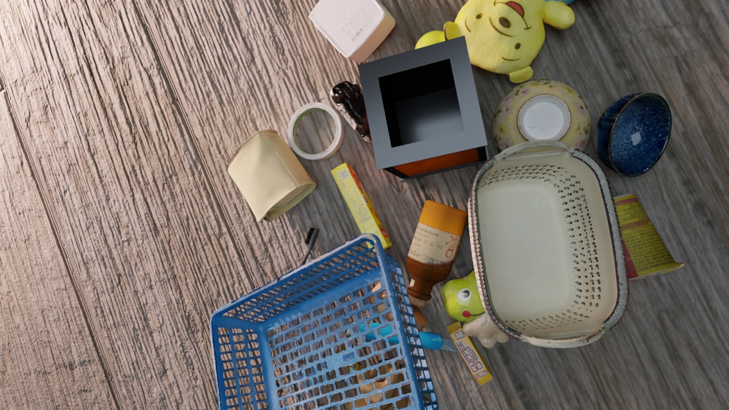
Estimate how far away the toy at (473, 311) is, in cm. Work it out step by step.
Opposite edges: (453, 279), (489, 348)
Physical size ≈ 11.6 cm
Size in the image = √((489 − 453)² + (348 − 279)²) = 78 px
Focal length ≈ 520 px
Depth = focal length × physical size / size in the image = 520 × 11.6 / 78 = 77.3 cm
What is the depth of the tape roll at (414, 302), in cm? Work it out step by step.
Opposite edges: (375, 282), (427, 324)
Physical size ≈ 9.9 cm
Size in the image = √((427 − 375)² + (324 − 282)²) = 67 px
Depth = focal length × physical size / size in the image = 520 × 9.9 / 67 = 76.8 cm
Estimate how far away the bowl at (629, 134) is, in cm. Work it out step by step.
Opposite edges: (633, 93), (633, 176)
Physical size ≈ 11.5 cm
Size in the image = 176 − 93 = 83 px
Depth = focal length × physical size / size in the image = 520 × 11.5 / 83 = 72.0 cm
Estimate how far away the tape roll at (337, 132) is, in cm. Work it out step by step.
Opposite edges: (315, 102), (315, 160)
Physical size ≈ 9.6 cm
Size in the image = 160 − 102 = 58 px
Depth = focal length × physical size / size in the image = 520 × 9.6 / 58 = 86.1 cm
